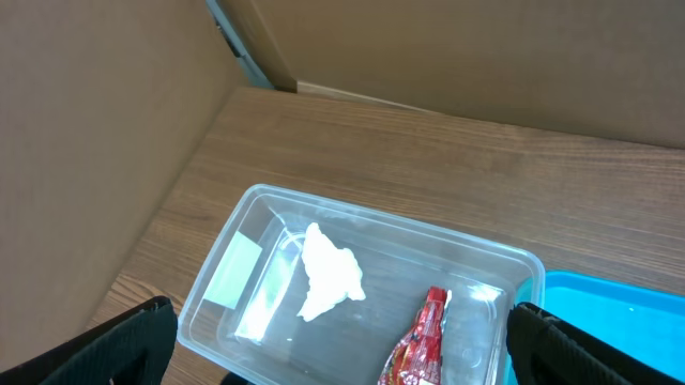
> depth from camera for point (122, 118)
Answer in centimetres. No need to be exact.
49 cm.
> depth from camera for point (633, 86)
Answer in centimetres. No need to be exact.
37 cm.
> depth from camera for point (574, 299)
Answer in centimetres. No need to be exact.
36 cm.
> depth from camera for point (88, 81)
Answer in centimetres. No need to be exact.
44 cm.
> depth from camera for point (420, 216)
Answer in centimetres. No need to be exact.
46 cm.
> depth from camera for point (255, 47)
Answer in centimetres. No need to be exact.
64 cm.
